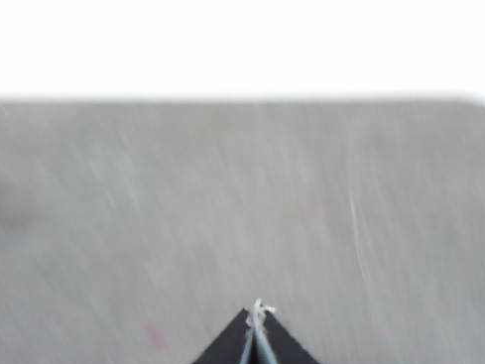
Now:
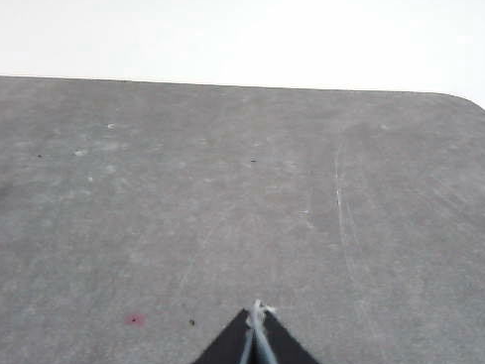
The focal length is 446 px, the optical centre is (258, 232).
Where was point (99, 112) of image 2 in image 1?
[117, 129]
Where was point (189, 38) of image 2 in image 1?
[203, 55]
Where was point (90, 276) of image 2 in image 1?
[107, 283]
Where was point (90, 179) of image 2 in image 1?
[106, 192]
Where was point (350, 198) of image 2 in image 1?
[363, 203]
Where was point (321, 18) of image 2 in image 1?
[331, 30]
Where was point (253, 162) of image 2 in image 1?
[267, 171]
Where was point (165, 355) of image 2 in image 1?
[179, 357]
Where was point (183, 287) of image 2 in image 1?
[197, 292]
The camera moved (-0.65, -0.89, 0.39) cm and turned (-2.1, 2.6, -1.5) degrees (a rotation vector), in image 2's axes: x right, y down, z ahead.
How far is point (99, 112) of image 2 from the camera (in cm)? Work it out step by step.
Same point in image 1: (117, 129)
Lens distortion: small
With the camera's turn undone = (117, 129) rotated by (2.1, -2.6, 1.5) degrees = (96, 106)
Disparity in y = 106 - 112 = -6 px, too small to triangulate
Estimated depth: about 59.1 cm
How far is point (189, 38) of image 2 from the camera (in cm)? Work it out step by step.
Same point in image 1: (203, 55)
Lens distortion: small
With the camera's turn undone = (203, 55) rotated by (2.1, -2.6, 1.5) degrees = (186, 33)
Disparity in y = 33 - 38 = -5 px, too small to triangulate
Estimated depth: about 67.4 cm
